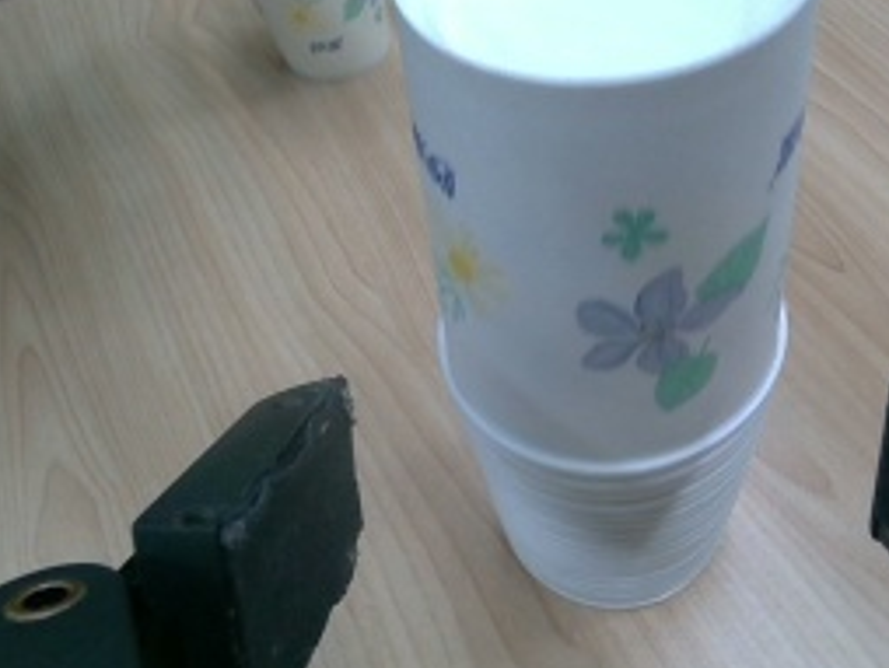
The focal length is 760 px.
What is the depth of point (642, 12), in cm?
9.2
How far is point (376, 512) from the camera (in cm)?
25.0
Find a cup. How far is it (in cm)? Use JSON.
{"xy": [610, 78], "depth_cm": 8.7}
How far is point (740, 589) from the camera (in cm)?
22.8
